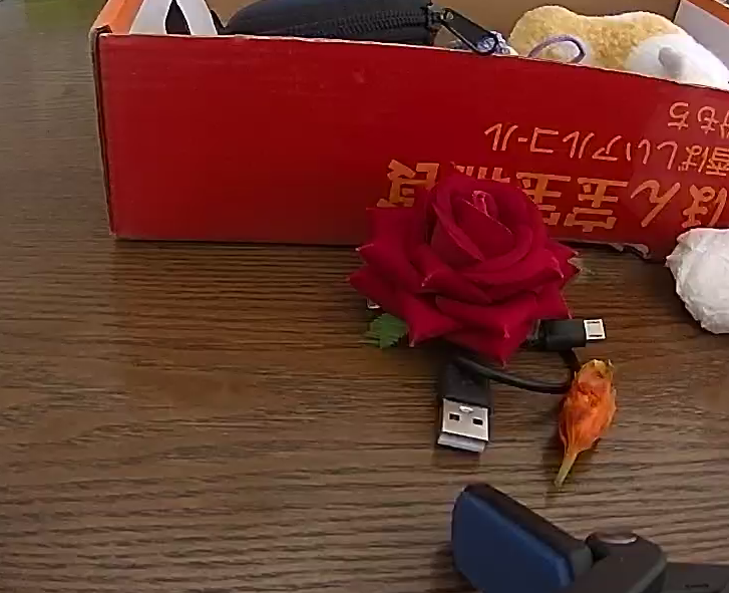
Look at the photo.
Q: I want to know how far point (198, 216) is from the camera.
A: 23.4cm
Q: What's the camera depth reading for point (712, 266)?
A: 23.7cm
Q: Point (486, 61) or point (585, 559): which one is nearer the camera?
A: point (585, 559)
